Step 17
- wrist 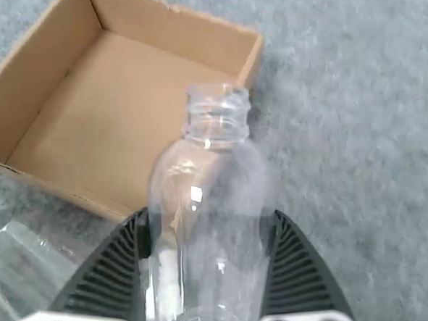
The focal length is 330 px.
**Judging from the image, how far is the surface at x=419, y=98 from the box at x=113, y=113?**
Straight line: 24.9 cm.

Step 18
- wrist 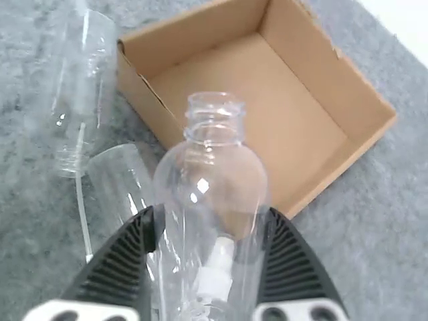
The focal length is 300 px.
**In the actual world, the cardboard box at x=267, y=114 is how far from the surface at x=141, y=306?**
About 21.4 cm apart.

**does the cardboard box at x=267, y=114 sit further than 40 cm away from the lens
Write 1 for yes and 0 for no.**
0

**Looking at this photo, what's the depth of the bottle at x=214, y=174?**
12.3 cm, roughly.

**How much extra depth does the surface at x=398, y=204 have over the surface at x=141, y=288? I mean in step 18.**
Just about 17.8 cm.

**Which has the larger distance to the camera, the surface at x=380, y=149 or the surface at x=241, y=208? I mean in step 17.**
That would be the surface at x=380, y=149.

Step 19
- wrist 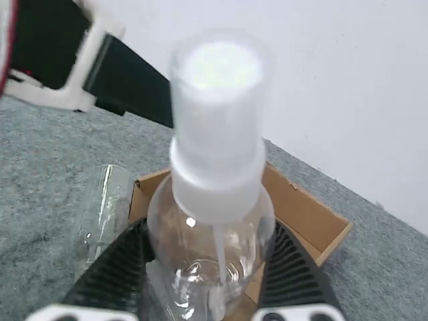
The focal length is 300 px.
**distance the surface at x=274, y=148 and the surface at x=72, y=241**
Somewhere around 34.0 cm.

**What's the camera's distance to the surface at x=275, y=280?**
About 9.5 cm.

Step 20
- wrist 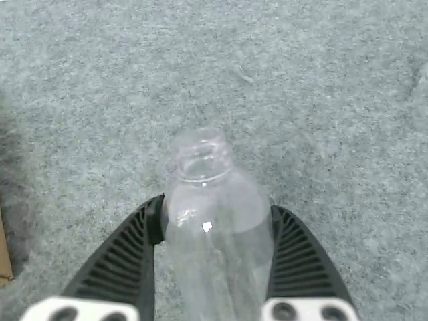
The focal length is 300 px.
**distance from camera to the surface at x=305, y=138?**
About 23.7 cm.

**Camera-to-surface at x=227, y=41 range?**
Its depth is about 28.5 cm.

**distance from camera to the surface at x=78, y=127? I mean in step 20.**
I'd estimate 25.4 cm.

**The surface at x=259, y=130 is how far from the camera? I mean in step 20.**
I'd estimate 24.3 cm.

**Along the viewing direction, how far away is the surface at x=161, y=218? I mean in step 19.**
It's about 11.1 cm away.

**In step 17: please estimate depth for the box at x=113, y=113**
About 27.1 cm.

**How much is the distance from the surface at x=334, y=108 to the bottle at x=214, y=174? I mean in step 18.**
~19.6 cm

